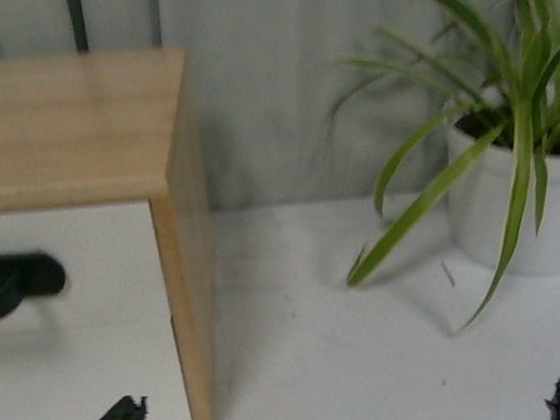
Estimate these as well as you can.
> distance camera the spot at pixel (94, 238)
The estimated depth of the spot at pixel (94, 238) from the camera is 32.0cm.
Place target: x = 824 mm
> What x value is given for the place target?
The place target's x value is 824 mm.
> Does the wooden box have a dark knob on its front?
Yes, it does.
> What's the difference between how far the spot at pixel (416, 79) is and how far the spot at pixel (330, 417) is from the camera?
How much farther the spot at pixel (416, 79) is than the spot at pixel (330, 417) from the camera: 20.6cm.
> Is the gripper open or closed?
It looks open.
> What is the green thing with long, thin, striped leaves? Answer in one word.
Plant
